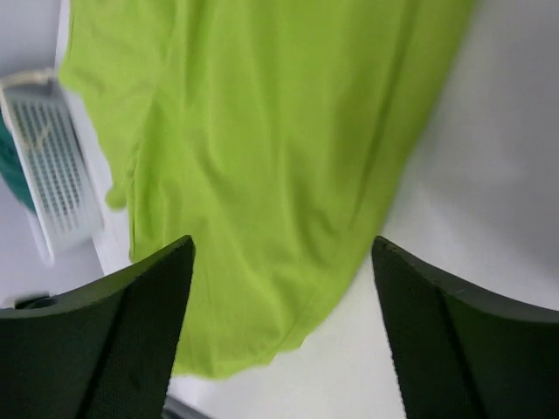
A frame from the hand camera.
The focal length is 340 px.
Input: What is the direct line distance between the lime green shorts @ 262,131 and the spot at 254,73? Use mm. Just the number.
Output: 38
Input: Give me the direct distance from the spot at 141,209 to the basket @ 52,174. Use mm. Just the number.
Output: 341
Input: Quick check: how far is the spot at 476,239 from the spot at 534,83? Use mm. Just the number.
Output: 70
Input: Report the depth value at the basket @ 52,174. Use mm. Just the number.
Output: 635
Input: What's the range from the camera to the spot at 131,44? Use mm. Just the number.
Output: 382
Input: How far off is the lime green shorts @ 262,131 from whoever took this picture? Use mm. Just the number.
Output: 239
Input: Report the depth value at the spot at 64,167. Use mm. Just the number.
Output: 653
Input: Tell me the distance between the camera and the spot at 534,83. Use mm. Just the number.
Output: 131
